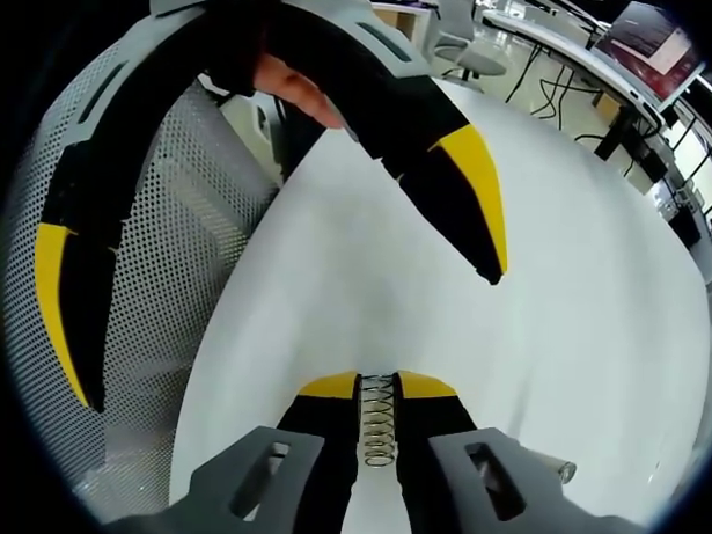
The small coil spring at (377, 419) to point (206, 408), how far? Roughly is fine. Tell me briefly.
Approximately 0.10 m.
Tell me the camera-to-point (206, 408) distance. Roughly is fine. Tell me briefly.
It's about 0.11 m away.
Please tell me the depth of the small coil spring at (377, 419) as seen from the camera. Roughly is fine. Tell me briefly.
Roughly 0.11 m.
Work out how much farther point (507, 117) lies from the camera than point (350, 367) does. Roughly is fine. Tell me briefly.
0.11 m farther.
